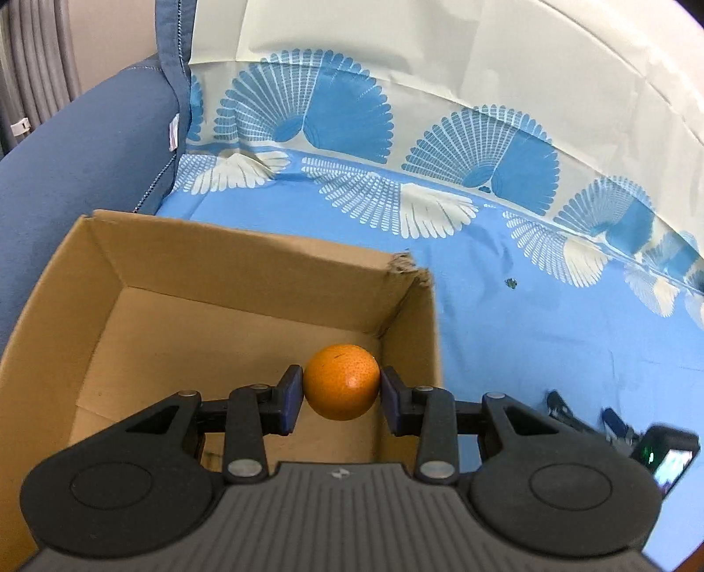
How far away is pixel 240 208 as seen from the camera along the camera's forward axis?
1.346ft

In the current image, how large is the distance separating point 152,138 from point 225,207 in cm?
14.4

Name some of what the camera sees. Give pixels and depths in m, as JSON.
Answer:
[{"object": "blue cloth", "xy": [527, 316], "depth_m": 0.376}, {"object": "open cardboard box", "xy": [247, 269], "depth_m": 0.242}]

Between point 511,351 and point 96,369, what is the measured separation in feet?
1.428

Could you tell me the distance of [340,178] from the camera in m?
0.445

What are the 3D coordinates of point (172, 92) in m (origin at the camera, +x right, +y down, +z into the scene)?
(-0.248, -0.292, 0.360)

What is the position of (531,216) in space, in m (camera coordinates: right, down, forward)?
(0.317, -0.131, 0.480)

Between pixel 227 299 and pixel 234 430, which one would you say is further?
pixel 227 299

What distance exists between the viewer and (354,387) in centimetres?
12.8

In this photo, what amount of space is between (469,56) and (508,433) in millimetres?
468

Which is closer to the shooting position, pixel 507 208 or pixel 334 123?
pixel 334 123

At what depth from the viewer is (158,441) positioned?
0.063 m

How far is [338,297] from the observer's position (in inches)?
10.13

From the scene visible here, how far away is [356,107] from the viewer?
406mm

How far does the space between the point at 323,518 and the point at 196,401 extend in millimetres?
58

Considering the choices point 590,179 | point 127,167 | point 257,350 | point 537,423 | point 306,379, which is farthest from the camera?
point 590,179

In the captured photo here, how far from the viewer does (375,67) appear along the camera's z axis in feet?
1.194

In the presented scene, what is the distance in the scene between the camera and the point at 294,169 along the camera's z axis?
452mm
